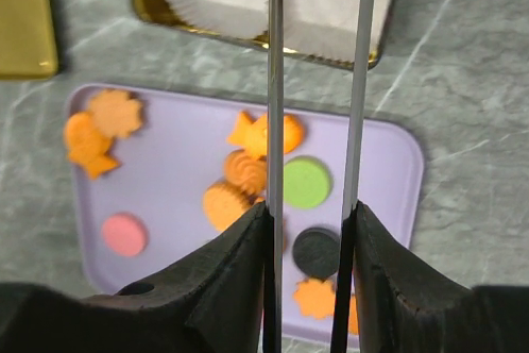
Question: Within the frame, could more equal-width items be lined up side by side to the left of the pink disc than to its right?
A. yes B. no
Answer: B

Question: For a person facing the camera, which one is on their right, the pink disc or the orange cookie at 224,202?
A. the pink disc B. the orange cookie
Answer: A

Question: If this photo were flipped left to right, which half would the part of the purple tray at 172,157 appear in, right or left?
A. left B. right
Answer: B

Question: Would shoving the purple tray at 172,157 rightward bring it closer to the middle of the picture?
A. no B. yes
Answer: B

